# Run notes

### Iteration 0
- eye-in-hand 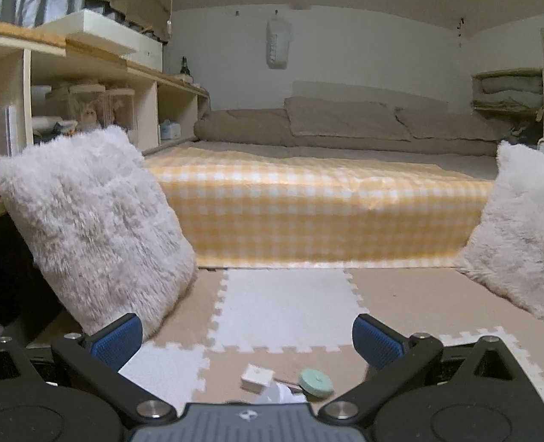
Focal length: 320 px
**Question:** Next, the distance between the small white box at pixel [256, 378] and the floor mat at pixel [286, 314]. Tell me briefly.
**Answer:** Approximately 7.8 inches.

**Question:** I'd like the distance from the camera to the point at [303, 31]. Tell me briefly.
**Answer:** 73.5 inches.

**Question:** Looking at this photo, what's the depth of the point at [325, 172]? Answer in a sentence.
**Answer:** It's 28.6 inches away.


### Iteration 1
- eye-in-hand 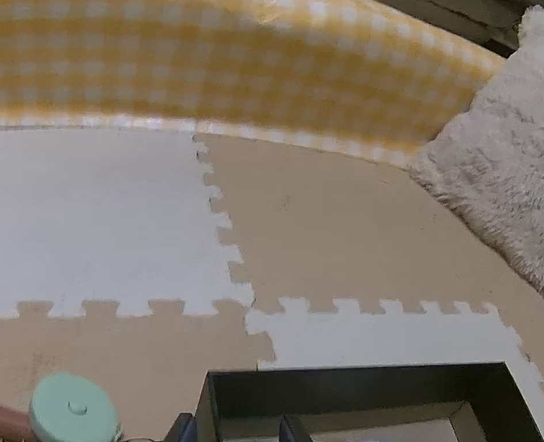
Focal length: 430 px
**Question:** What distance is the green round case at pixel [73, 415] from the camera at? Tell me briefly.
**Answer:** About 7.3 inches from the camera.

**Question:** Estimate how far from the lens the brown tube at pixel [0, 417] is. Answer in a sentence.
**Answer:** I'd say 6.9 inches.


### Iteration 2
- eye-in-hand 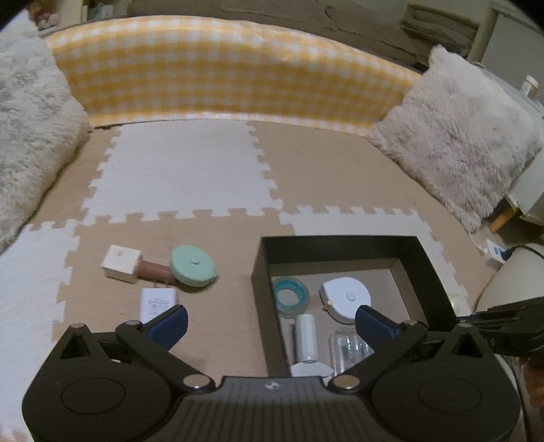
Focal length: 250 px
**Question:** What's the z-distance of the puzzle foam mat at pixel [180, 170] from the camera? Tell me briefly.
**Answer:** 14.7 inches, roughly.

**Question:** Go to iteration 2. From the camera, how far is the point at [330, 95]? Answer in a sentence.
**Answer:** It's about 19.3 inches away.

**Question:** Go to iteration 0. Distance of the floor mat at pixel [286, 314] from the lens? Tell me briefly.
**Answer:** 22.9 inches, roughly.

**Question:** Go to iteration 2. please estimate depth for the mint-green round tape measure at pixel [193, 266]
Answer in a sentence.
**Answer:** The depth is 9.8 inches.

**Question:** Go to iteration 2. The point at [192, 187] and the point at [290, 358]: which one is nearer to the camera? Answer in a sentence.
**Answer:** The point at [290, 358] is closer.

